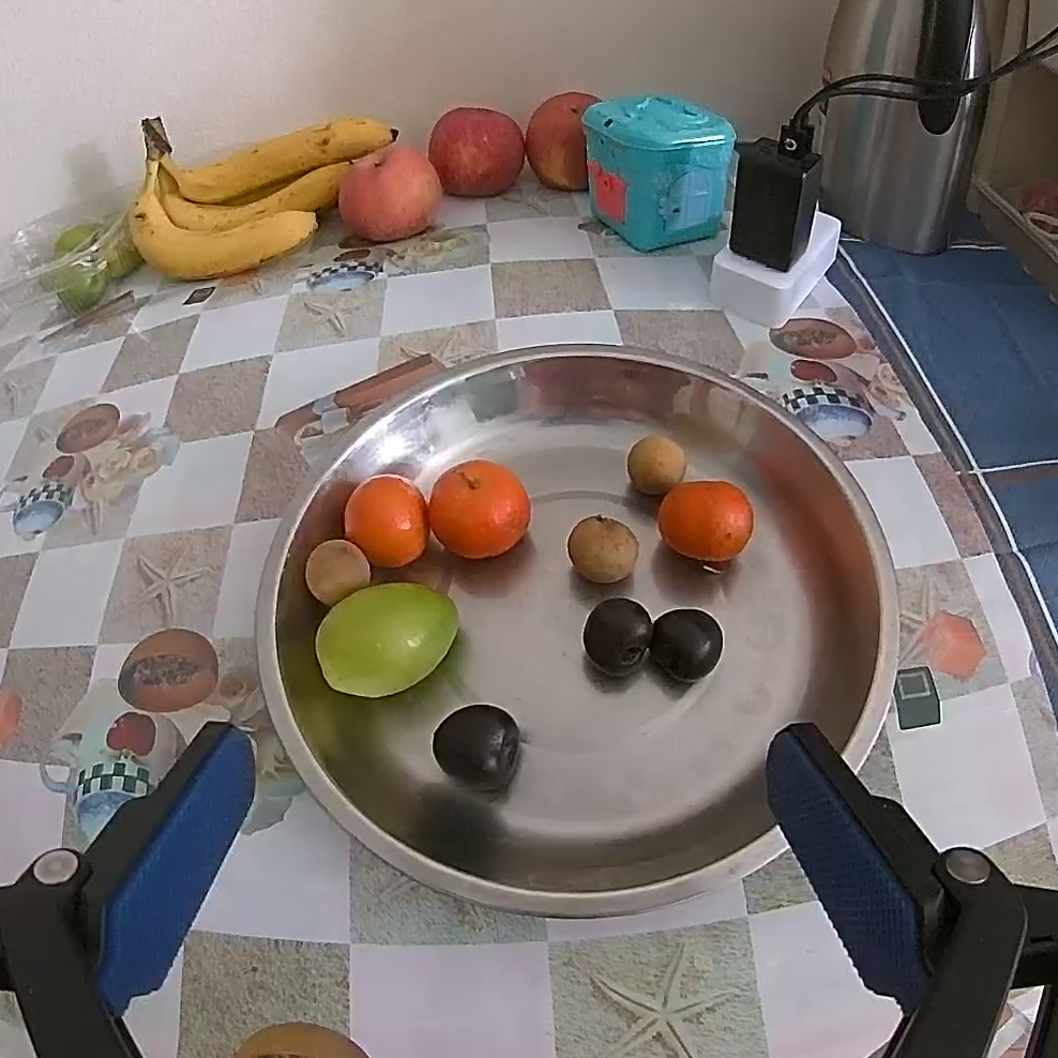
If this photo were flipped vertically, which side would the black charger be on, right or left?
Right.
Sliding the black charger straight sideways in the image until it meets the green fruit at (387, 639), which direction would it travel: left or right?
Left.
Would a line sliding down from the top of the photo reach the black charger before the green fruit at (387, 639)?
Yes.
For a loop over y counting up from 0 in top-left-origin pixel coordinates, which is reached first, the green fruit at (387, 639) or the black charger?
The black charger.
